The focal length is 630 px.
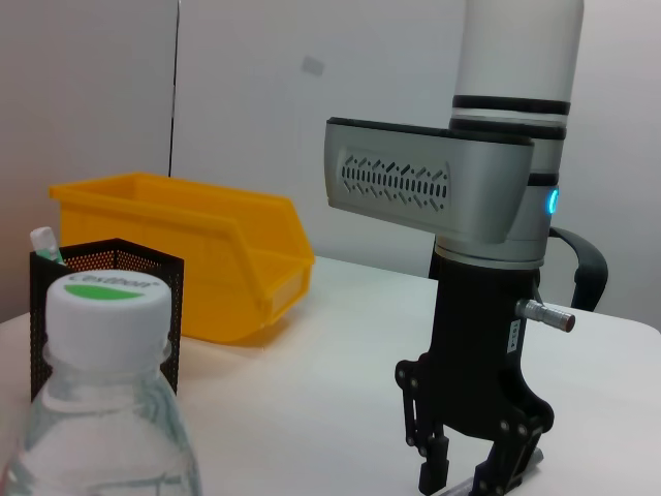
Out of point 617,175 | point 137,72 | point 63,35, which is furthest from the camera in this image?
point 617,175

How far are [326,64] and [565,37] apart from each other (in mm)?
609

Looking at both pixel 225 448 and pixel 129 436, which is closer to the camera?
pixel 129 436

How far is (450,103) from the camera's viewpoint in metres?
0.83

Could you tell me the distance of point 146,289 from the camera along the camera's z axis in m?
0.17

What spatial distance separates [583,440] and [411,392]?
0.21m

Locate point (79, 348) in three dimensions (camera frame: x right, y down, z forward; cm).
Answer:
(-6.1, 2.4, 15.8)

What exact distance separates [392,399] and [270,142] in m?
0.49

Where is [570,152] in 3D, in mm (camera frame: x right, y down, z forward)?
(930, -370, 2387)

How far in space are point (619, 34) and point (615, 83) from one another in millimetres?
168

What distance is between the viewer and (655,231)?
243.0 centimetres

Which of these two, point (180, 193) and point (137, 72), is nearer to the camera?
point (180, 193)

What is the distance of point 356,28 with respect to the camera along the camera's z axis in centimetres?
83.1

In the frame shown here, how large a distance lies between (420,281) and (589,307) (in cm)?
69.4

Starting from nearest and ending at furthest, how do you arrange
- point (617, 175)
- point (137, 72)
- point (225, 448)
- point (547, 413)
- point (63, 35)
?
1. point (547, 413)
2. point (225, 448)
3. point (63, 35)
4. point (137, 72)
5. point (617, 175)

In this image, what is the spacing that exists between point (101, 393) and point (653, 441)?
46.5 cm

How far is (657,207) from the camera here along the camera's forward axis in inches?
94.57

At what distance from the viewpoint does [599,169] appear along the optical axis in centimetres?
239.0

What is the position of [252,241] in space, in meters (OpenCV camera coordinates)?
(-0.074, -0.010, 0.655)

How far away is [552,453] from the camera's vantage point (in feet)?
1.50

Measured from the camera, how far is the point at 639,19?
223.5cm

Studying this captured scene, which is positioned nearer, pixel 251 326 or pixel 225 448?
pixel 225 448

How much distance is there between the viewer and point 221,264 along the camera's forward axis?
53.4 cm
